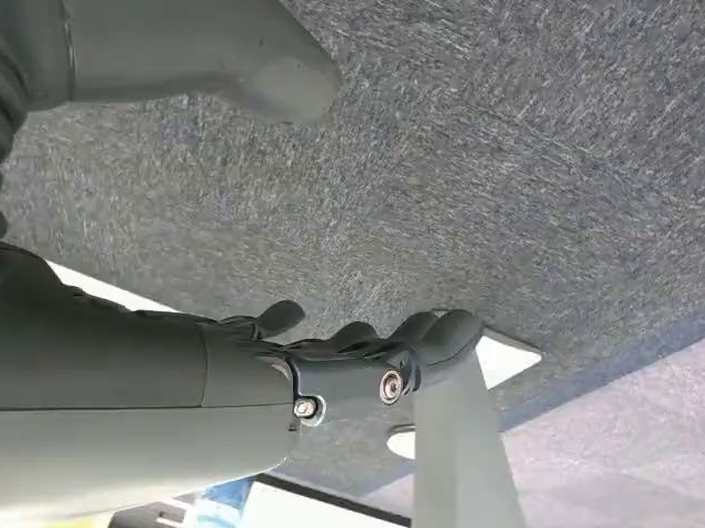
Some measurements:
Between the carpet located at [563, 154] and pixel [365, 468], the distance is 182.4 cm.
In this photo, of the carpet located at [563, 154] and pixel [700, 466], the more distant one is pixel [700, 466].
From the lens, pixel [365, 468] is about 219.5 cm away.
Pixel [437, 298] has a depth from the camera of 113.3 cm.
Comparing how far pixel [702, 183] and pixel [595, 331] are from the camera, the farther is pixel [595, 331].
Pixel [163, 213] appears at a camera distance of 107.4 cm.
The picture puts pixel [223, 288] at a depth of 125.2 cm.
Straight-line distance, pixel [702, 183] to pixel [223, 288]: 104.9 cm.
